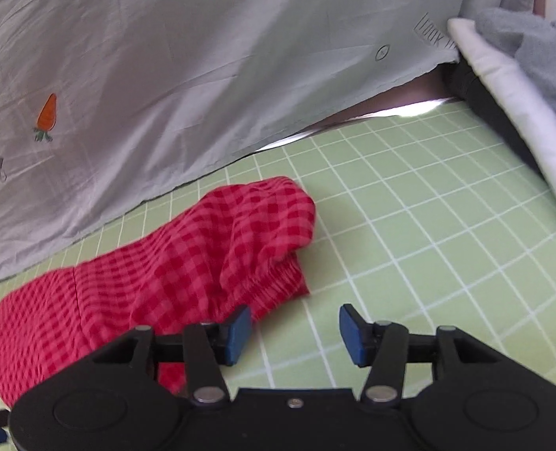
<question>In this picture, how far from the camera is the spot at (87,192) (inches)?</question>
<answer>Roughly 14 in.</answer>
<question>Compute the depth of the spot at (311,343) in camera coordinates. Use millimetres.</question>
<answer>Roughly 185 mm.</answer>
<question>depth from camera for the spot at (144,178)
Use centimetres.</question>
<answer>Roughly 36 cm.</answer>
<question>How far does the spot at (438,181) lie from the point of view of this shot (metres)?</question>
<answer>Roughly 0.26 m.</answer>
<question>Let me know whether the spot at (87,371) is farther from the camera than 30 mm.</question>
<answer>Yep.</answer>
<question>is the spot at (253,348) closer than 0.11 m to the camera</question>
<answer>Nope.</answer>
